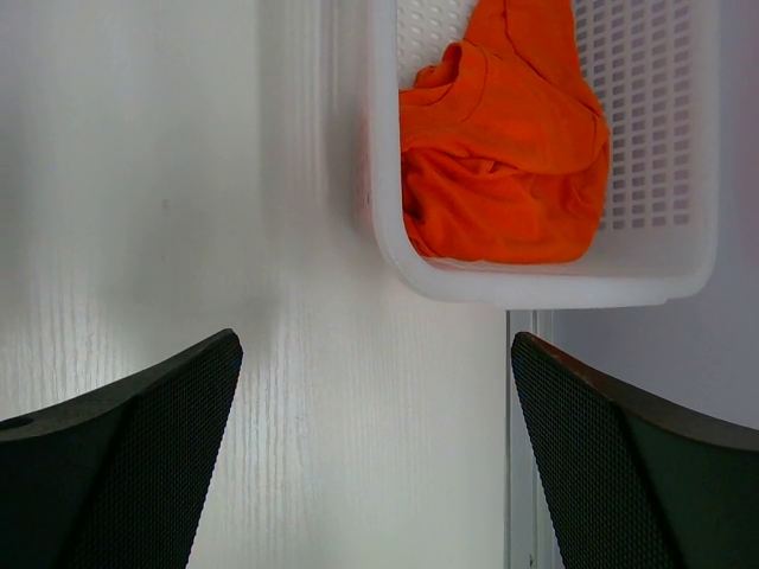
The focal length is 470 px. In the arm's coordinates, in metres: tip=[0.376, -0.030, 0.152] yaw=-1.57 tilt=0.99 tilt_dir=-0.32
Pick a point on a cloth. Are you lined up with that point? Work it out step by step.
Cloth: pixel (504, 133)
Where the gripper would land if it went straight down: (274, 323)
Error right in the image ≈ 0.123 m
Error up in the image ≈ 0.116 m
Image right, in the arm's axes = (cos(yaw), sin(yaw)) = (cos(-1.57), sin(-1.57)) = (0.001, -1.000)
Image up, in the arm's axes = (-sin(yaw), cos(yaw)) = (1.000, 0.001)
Move = error right · image right + error up · image up = 0.123 · (0.001, -1.000) + 0.116 · (1.000, 0.001) = (0.116, -0.123) m
Goal = tip + move = (0.376, -0.030) + (0.116, -0.123) = (0.492, -0.153) m
Length of the move = √(0.116² + (-0.123)²) = 0.169 m
Lined up (within 0.02 m)? 0.169 ≥ 0.02, so no
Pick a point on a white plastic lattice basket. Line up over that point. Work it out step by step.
White plastic lattice basket: pixel (649, 52)
Where the gripper would land if it went straight down: (274, 323)
Error right in the image ≈ 0.257 m
Error up in the image ≈ 0.198 m
Image right, in the arm's axes = (cos(yaw), sin(yaw)) = (cos(-1.57), sin(-1.57)) = (0.001, -1.000)
Image up, in the arm's axes = (-sin(yaw), cos(yaw)) = (1.000, 0.001)
Move = error right · image right + error up · image up = 0.257 · (0.001, -1.000) + 0.198 · (1.000, 0.001) = (0.198, -0.257) m
Goal = tip + move = (0.376, -0.030) + (0.198, -0.257) = (0.574, -0.287) m
Length of the move = √(0.198² + (-0.257)²) = 0.324 m
Lined up already (within 0.02 m)? 0.324 ≥ 0.02, so no
